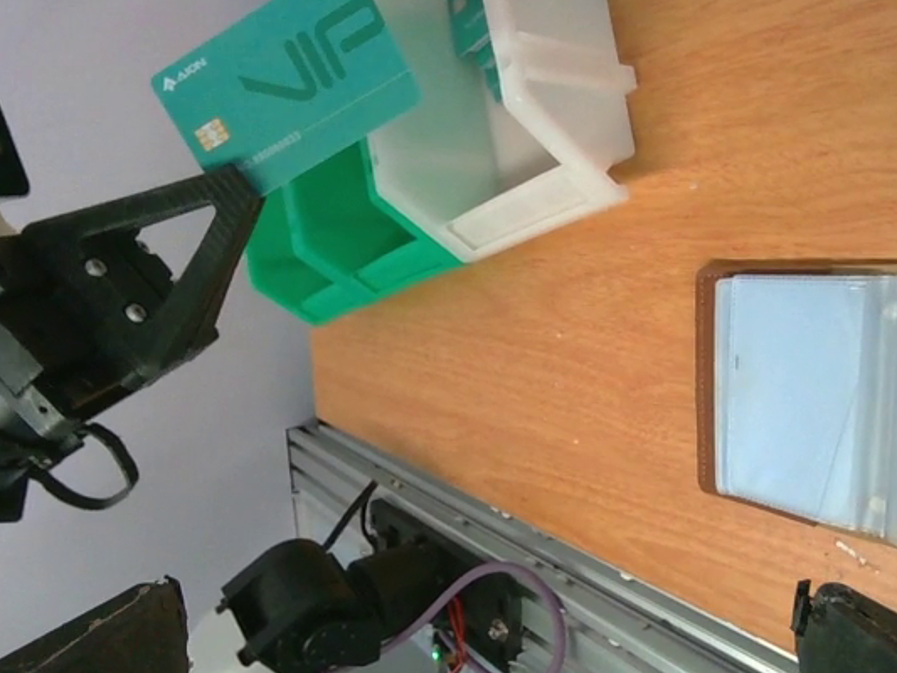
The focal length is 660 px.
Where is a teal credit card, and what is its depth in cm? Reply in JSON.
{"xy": [300, 78], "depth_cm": 22.9}
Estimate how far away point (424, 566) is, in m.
0.486
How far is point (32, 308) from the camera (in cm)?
22.8
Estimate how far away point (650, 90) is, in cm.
29.8
